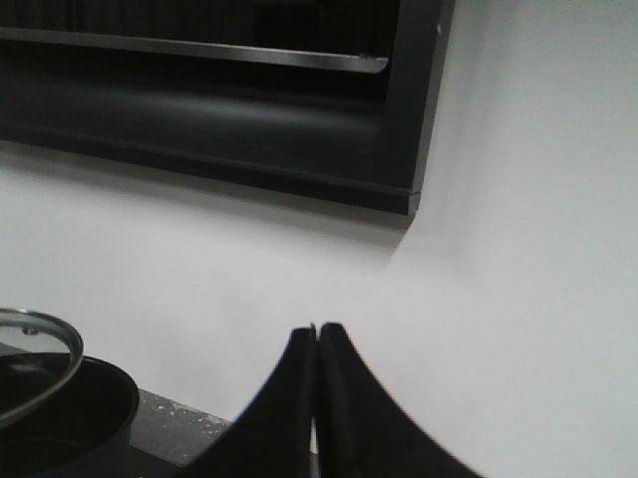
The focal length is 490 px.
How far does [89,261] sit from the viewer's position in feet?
2.12

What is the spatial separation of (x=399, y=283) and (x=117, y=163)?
371mm

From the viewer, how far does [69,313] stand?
0.67 metres

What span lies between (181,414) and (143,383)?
0.256ft

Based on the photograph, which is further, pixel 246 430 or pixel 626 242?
pixel 626 242

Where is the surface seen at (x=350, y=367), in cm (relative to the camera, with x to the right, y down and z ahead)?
(0.6, 2.6, 9.1)

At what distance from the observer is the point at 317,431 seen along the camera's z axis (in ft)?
0.32

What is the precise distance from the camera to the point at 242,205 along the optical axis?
0.55 meters

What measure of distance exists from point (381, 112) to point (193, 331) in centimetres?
35.0

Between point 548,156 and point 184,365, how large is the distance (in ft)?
1.55

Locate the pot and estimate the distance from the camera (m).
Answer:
(75,422), 0.404 m

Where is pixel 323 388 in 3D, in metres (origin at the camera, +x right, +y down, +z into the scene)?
(0.001, 0.030, 0.092)

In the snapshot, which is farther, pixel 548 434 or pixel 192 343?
pixel 192 343

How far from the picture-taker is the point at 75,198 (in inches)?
25.12

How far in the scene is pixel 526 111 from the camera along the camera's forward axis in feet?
1.43

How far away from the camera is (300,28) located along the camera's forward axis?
0.45 meters

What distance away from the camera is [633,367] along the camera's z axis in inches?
17.47

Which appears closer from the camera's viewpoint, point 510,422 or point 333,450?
point 333,450
